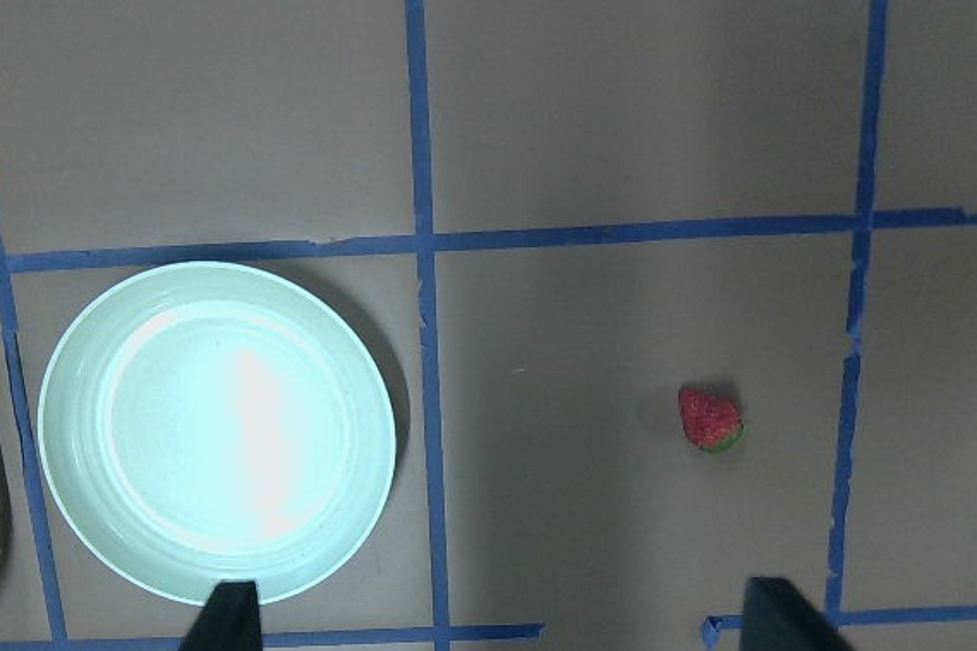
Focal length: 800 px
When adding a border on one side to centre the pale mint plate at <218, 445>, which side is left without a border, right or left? right
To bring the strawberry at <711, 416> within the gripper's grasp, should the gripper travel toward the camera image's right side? yes
